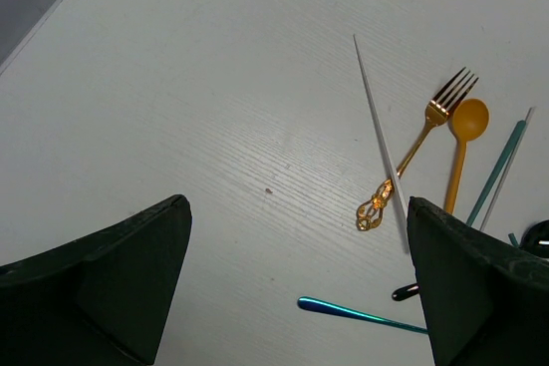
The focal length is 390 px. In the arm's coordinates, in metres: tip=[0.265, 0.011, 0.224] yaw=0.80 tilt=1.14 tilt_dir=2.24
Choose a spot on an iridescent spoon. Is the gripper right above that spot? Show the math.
Iridescent spoon: at (313, 305)
Where the gripper would land: (244, 234)
Gap right in the image ≈ 0.065 m
Gap up in the image ≈ -0.062 m
Image right, in the arm's axes = (cos(yaw), sin(yaw)) = (cos(0.80), sin(0.80)) = (0.697, 0.717)
Image up, in the arm's axes = (-sin(yaw), cos(yaw)) = (-0.717, 0.697)
Move = gap right × image right + gap up × image up = 0.065 × (0.697, 0.717) + (-0.062) × (-0.717, 0.697) = (0.090, 0.003) m
Goal = tip + move = (0.265, 0.011) + (0.090, 0.003) = (0.355, 0.014) m
Distance to move = √(0.090² + 0.003²) = 0.090 m
Lined up (within 0.02 m)? 0.090 ≥ 0.02, so no
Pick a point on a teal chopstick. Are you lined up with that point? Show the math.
Teal chopstick: at (519, 129)
Where the gripper would land: (244, 234)
Gap right in the image ≈ 0.300 m
Gap up in the image ≈ 0.120 m
Image right, in the arm's axes = (cos(yaw), sin(yaw)) = (cos(0.80), sin(0.80)) = (0.697, 0.717)
Image up, in the arm's axes = (-sin(yaw), cos(yaw)) = (-0.717, 0.697)
Move = gap right × image right + gap up × image up = 0.300 × (0.697, 0.717) + 0.120 × (-0.717, 0.697) = (0.123, 0.299) m
Goal = tip + move = (0.265, 0.011) + (0.123, 0.299) = (0.388, 0.310) m
Distance to move = √(0.123² + 0.299²) = 0.323 m
Lined up (within 0.02 m)? 0.323 ≥ 0.02, so no
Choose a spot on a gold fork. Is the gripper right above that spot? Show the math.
Gold fork: at (445, 101)
Where the gripper would land: (244, 234)
Gap right in the image ≈ 0.207 m
Gap up in the image ≈ 0.143 m
Image right, in the arm's axes = (cos(yaw), sin(yaw)) = (cos(0.80), sin(0.80)) = (0.697, 0.717)
Image up, in the arm's axes = (-sin(yaw), cos(yaw)) = (-0.717, 0.697)
Move = gap right × image right + gap up × image up = 0.207 × (0.697, 0.717) + 0.143 × (-0.717, 0.697) = (0.042, 0.248) m
Goal = tip + move = (0.265, 0.011) + (0.042, 0.248) = (0.307, 0.259) m
Distance to move = √(0.042² + 0.248²) = 0.252 m
Lined up (within 0.02 m)? 0.252 ≥ 0.02, so no
